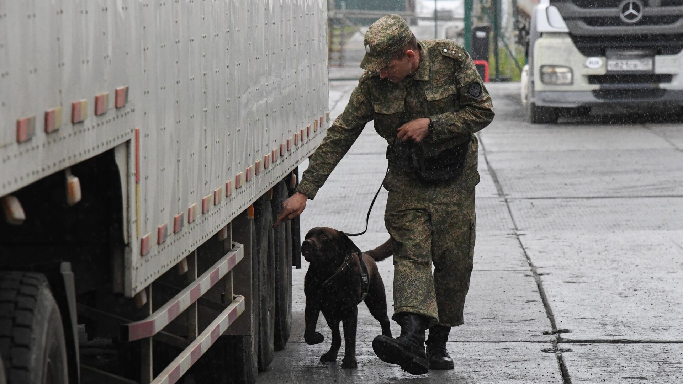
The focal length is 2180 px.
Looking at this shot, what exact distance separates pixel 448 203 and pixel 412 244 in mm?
324

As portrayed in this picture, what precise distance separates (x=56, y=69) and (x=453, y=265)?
659cm

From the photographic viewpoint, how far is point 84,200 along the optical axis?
6832 mm

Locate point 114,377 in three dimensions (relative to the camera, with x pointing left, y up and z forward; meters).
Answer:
(0.81, -0.66, 7.78)

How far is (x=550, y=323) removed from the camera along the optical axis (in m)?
13.9

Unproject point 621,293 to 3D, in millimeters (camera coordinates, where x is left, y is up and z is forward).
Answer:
(-1983, -716, 15430)

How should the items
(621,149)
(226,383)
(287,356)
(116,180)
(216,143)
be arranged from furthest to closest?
(621,149) > (287,356) > (226,383) > (216,143) > (116,180)

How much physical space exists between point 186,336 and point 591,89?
27022 millimetres

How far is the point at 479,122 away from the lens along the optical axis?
1123 centimetres

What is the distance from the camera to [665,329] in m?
13.5

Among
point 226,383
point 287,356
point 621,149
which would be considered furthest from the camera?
point 621,149

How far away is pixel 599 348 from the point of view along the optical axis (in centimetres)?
1266

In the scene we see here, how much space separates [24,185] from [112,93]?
1.29m

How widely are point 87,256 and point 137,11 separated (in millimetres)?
932

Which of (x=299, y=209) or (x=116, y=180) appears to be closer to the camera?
(x=116, y=180)

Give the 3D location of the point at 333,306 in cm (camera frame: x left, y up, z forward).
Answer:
(5, -64, 1212)

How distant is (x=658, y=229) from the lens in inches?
798

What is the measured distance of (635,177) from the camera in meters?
26.3

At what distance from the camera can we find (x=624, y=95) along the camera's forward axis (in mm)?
36125

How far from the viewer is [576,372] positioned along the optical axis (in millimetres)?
11773

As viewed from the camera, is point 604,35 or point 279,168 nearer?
point 279,168

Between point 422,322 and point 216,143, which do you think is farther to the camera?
point 422,322

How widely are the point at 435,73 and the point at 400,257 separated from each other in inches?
39.2
